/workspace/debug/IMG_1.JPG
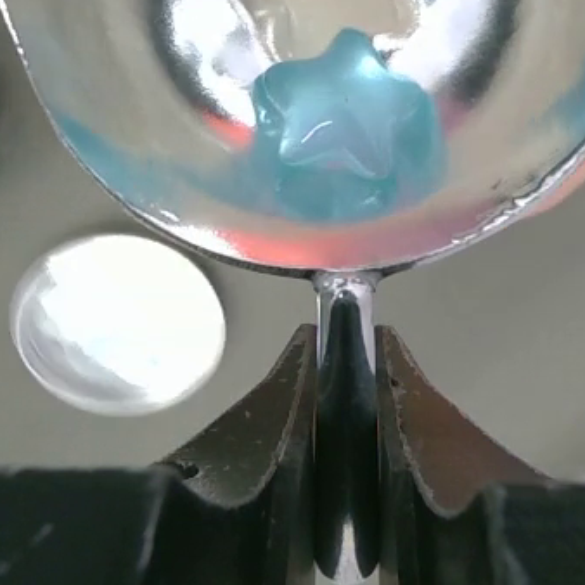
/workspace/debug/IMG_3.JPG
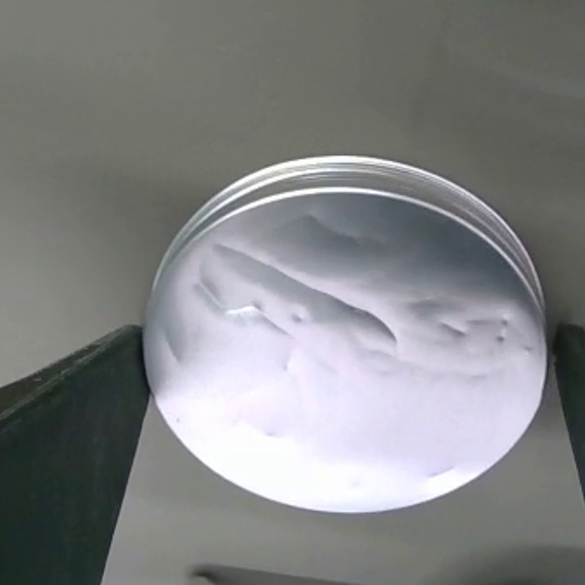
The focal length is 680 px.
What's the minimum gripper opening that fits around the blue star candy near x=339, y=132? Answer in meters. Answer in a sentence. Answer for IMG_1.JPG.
The real-world width of the blue star candy near x=339, y=132 is close to 0.019 meters.
